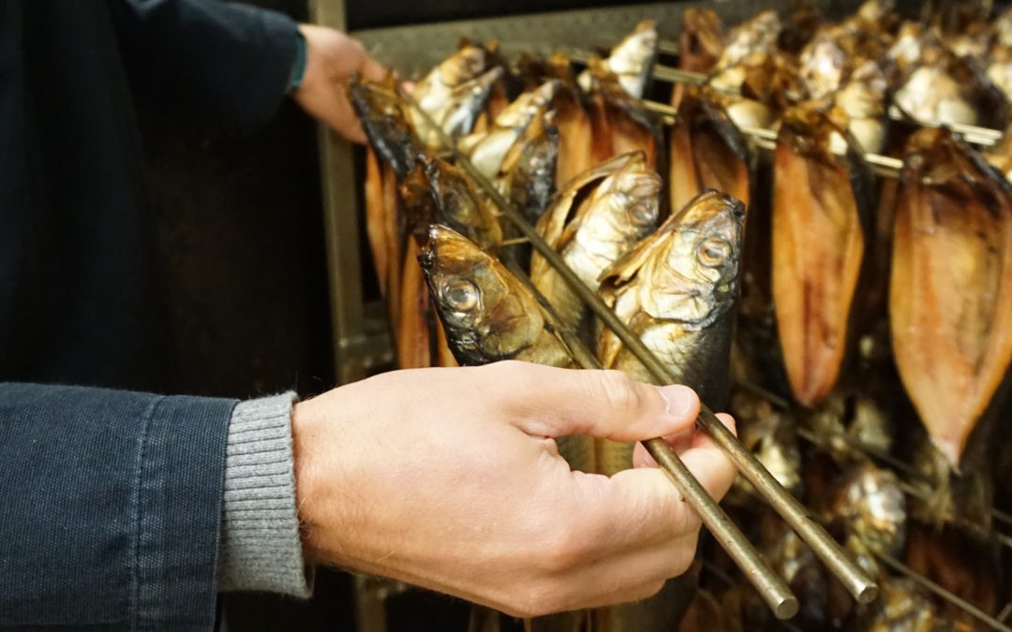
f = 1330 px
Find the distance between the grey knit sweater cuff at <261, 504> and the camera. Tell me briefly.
The range from the camera to the grey knit sweater cuff at <261, 504> is 19.3 in.

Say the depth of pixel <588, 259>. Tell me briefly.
Pixel <588, 259> appears at a camera distance of 25.0 in.

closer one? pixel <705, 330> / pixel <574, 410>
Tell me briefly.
For pixel <705, 330> versus pixel <574, 410>, closer to the camera is pixel <574, 410>.

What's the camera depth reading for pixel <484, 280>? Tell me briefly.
From where the picture was taken, pixel <484, 280> is about 21.7 in away.

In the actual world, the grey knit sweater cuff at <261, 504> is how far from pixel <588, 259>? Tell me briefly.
The distance separating the grey knit sweater cuff at <261, 504> and pixel <588, 259> is roughly 8.6 in.

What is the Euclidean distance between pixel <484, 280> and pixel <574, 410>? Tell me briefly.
Taking depth into account, pixel <484, 280> and pixel <574, 410> are 3.6 in apart.

